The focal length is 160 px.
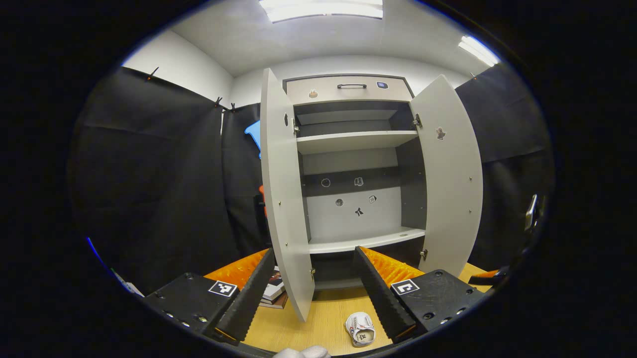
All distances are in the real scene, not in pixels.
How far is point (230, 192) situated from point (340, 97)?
846 millimetres

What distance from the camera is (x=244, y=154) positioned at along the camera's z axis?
36.15 inches

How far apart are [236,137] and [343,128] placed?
0.70 metres

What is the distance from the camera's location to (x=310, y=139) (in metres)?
0.50

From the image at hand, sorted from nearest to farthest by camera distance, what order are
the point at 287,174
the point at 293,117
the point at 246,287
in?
the point at 246,287, the point at 287,174, the point at 293,117

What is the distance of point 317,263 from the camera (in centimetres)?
67.8

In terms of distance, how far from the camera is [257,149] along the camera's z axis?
925 millimetres

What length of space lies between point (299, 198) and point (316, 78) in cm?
57.4

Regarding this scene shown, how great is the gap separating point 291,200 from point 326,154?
1.301ft

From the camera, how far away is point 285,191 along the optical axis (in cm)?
34.4

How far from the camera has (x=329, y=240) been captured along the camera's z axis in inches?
24.72

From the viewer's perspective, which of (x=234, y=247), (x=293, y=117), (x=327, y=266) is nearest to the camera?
(x=293, y=117)

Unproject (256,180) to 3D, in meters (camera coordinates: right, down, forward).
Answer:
(-0.370, -0.005, 0.896)

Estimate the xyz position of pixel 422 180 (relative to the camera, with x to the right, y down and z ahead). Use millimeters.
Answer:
(390, -3, 502)

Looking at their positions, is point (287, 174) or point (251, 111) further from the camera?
point (251, 111)

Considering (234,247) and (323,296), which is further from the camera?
(234,247)

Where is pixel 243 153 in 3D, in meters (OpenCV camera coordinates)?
(-0.477, -0.203, 0.919)

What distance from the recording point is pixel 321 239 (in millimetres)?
658

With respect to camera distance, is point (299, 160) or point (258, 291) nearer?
point (258, 291)

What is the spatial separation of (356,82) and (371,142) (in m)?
0.31

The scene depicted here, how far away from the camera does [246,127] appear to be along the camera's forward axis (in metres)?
0.95

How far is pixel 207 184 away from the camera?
30.00 inches

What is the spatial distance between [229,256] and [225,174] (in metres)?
0.60
